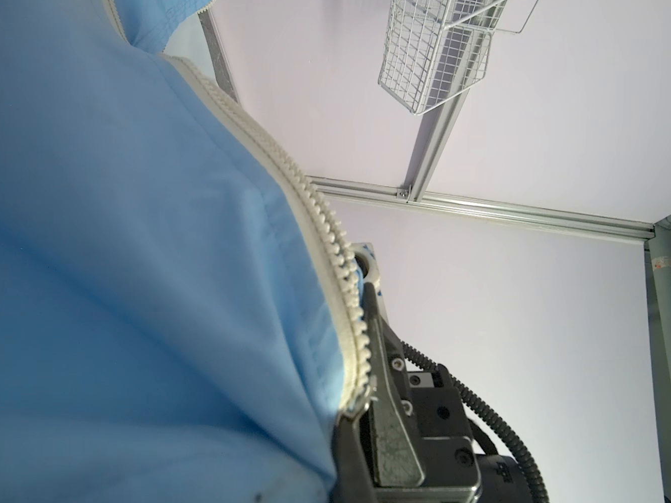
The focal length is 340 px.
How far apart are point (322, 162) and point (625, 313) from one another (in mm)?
758

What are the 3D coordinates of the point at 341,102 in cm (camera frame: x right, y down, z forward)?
(0.9, -26.4, 64.7)

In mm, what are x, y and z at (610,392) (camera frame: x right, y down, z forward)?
(584, 283, 757)

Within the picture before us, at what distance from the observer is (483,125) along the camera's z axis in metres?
0.632

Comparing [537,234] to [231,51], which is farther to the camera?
[537,234]

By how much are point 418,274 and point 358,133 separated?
341mm

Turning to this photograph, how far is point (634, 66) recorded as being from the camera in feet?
1.642

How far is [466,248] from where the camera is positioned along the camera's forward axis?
84.7 cm

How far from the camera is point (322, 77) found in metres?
0.603

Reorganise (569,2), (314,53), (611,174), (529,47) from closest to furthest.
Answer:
(569,2) → (529,47) → (314,53) → (611,174)

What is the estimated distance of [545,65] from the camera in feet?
1.693

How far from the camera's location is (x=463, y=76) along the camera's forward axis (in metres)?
0.529

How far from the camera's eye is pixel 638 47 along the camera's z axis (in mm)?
477

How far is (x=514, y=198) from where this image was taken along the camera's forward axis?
2.689 ft

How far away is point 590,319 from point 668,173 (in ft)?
1.023

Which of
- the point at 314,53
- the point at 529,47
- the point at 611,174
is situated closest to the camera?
the point at 529,47

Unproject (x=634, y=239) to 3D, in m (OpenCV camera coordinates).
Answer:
(0.701, -0.024, 0.840)

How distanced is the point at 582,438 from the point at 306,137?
0.835 m

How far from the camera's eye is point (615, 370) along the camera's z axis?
76.9 centimetres

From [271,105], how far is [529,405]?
2.632 feet

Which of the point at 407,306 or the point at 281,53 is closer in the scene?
the point at 281,53

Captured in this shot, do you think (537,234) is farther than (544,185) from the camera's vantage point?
Yes

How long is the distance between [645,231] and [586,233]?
0.397 feet
